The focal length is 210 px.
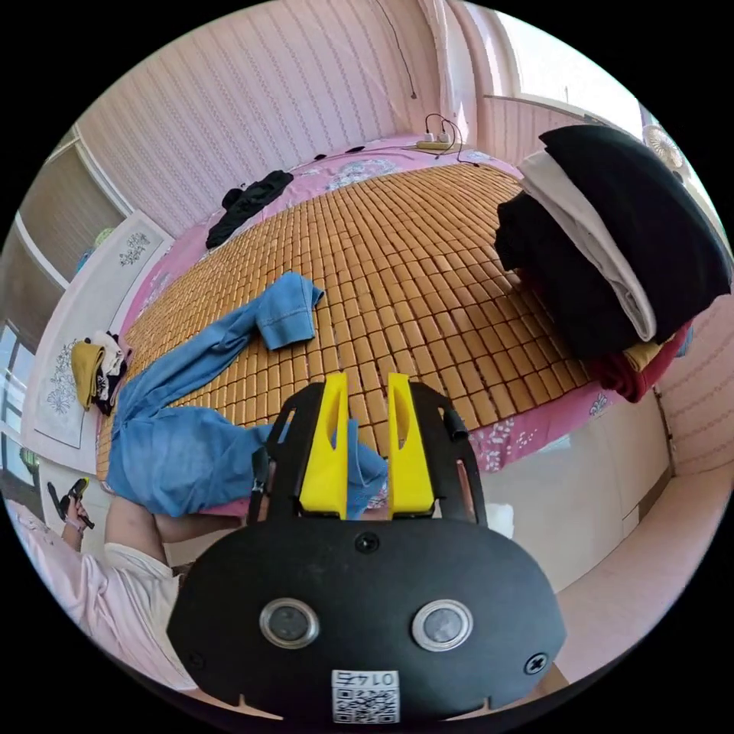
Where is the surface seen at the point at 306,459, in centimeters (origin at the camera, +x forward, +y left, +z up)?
(7.1, 2.2, -3.0)

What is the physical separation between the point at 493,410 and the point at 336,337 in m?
0.23

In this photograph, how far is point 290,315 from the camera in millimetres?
324

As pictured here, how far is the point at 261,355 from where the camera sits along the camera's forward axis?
33.6 cm

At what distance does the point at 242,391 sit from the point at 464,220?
1.797 ft

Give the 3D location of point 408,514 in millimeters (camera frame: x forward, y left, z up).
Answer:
(56, -12, -42)

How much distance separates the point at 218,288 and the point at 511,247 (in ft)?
2.24

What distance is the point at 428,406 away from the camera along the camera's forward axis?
0.297 ft

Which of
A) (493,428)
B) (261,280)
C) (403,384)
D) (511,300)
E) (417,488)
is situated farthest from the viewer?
(261,280)

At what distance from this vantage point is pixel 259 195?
0.74 metres

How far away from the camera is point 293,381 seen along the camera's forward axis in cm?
29.9

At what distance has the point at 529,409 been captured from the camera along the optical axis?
20.5cm

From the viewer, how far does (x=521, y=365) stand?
0.23 m

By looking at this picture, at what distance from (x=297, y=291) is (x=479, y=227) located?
38.4 cm

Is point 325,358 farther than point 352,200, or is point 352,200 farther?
point 352,200

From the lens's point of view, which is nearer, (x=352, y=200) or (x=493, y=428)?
(x=493, y=428)

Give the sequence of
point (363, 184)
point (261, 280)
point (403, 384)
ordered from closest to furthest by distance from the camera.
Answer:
1. point (403, 384)
2. point (261, 280)
3. point (363, 184)

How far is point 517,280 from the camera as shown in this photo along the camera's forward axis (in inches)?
10.71

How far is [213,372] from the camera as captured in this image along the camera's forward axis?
0.36 meters

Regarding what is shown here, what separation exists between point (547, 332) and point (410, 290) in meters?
0.21

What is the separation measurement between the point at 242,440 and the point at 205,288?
56.4 cm

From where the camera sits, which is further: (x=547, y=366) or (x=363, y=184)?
(x=363, y=184)

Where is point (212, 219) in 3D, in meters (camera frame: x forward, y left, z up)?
(1.012, 1.074, 1.066)
